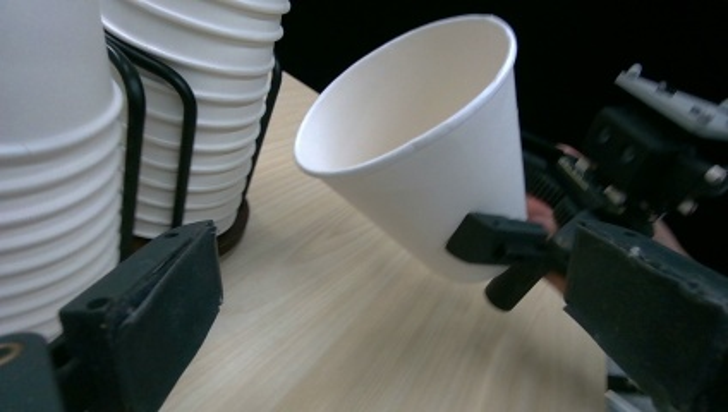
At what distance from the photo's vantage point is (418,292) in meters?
0.30

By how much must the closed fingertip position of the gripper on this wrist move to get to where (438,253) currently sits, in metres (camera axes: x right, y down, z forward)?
(0.025, 0.014, 0.059)

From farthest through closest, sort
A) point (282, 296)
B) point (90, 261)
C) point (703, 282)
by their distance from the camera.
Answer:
point (282, 296), point (90, 261), point (703, 282)

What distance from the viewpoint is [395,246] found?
0.34m

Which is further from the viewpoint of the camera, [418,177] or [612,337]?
[418,177]

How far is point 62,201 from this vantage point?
5.02 inches

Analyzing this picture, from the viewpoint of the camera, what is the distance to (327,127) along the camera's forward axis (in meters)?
0.18

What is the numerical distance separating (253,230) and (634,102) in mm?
255

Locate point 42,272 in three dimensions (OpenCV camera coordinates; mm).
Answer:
(-121, 25, 139)

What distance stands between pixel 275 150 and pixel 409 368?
0.25m

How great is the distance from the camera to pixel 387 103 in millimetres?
187

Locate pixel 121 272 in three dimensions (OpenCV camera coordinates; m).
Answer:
(-0.042, 0.011, 0.063)

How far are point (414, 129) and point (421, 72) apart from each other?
0.03 metres

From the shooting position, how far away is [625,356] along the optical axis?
2.71 inches

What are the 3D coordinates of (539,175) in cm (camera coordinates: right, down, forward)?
(10.0, -1.7, 21.2)

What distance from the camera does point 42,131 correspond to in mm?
111

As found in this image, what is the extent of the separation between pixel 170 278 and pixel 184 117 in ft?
0.44

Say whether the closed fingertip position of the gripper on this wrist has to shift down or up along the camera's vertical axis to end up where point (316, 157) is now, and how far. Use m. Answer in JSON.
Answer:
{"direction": "up", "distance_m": 0.029}

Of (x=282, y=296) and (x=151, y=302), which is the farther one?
(x=282, y=296)

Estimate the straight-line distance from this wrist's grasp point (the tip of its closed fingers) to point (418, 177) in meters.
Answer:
0.03

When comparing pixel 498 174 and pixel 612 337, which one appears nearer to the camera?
pixel 612 337

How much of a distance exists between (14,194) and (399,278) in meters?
0.24

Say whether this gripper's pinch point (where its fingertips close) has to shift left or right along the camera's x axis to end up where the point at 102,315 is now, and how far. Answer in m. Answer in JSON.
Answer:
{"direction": "left", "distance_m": 0.046}

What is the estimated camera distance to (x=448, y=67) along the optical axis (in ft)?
0.55

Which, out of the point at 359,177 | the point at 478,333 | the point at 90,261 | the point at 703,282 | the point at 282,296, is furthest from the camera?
the point at 478,333

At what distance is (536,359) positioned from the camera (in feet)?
0.96

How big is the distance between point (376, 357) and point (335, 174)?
0.510 feet
